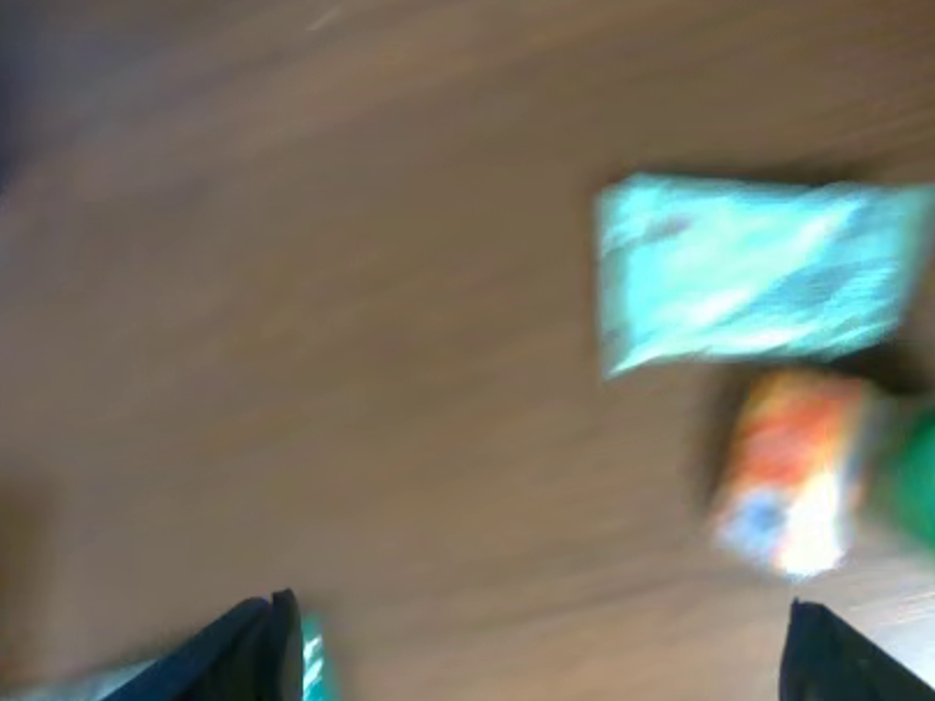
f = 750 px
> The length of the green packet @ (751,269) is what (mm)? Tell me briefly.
Probably 142 millimetres.
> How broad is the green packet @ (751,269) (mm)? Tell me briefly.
About 75 millimetres, judging by the image.
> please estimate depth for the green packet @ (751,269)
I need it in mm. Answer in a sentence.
Its depth is about 325 millimetres.
